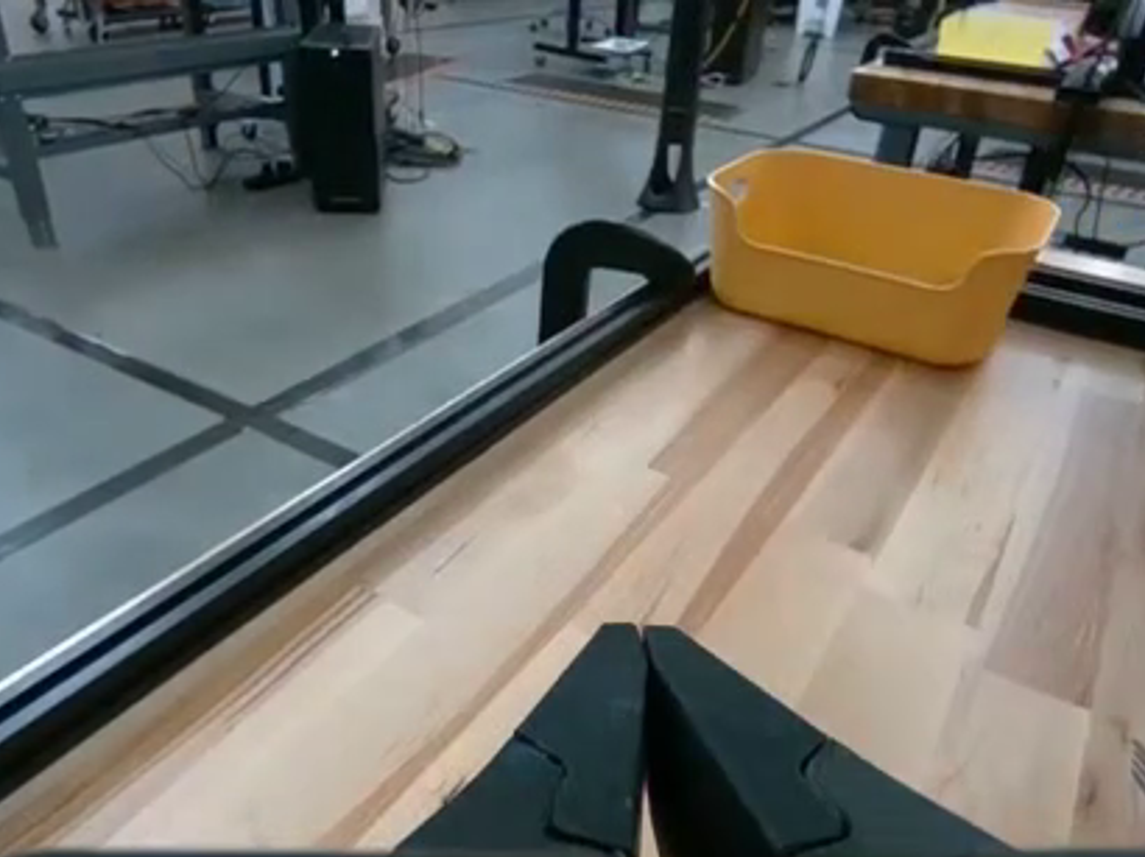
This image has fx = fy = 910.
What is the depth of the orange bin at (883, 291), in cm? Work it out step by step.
True size ≈ 18.7 cm
Edge pixels: (712, 221), (1021, 287)
Apparent size = √((1021 - 712)² + (287 - 221)²) = 316 px
Distance from the camera = focal length × true size / apparent size = 910 × 18.7 / 316 = 53.9 cm
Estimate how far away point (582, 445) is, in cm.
45.5
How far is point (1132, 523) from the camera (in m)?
0.424
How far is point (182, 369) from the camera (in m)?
2.391
